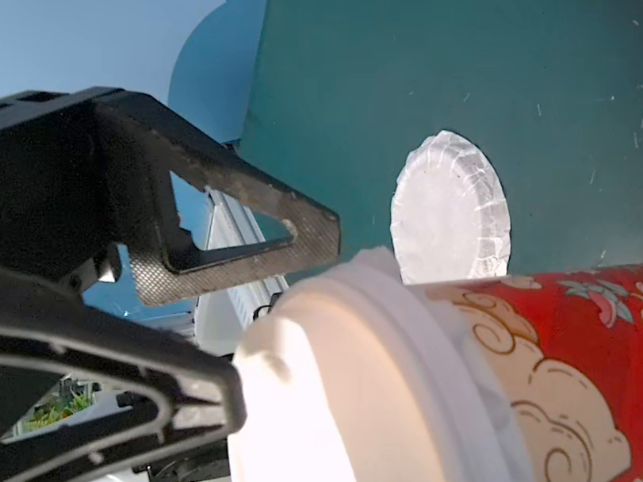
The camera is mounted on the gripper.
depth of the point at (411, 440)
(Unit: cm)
It's 8.2 cm away.
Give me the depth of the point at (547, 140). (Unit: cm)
It's about 25.4 cm away.
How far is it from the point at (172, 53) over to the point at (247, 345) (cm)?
It's about 52.4 cm.
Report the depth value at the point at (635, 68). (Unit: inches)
Close to 8.3 in.
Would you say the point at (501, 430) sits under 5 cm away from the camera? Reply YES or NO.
NO.
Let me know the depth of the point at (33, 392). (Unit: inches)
Roughly 5.1 in.
